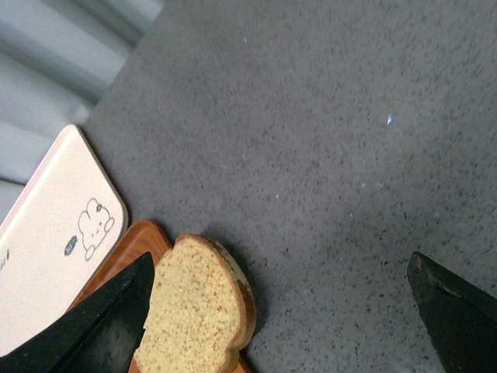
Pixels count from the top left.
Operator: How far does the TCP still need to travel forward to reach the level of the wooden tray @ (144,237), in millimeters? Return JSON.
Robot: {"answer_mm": 203}
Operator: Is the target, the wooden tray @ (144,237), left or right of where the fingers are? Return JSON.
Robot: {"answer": "left"}
